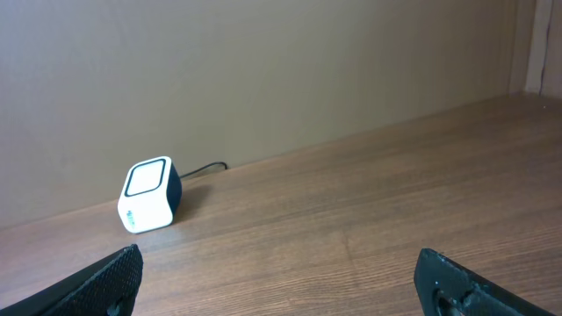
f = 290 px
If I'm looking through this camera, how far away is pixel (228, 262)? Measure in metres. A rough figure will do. 0.37 metres.
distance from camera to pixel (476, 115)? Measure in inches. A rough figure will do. 22 inches.
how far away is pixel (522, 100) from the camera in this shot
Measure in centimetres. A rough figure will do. 56 centimetres.
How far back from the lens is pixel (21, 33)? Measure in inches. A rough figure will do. 20 inches.
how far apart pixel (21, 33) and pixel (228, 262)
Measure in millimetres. 553 millimetres.
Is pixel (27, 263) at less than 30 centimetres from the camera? No.
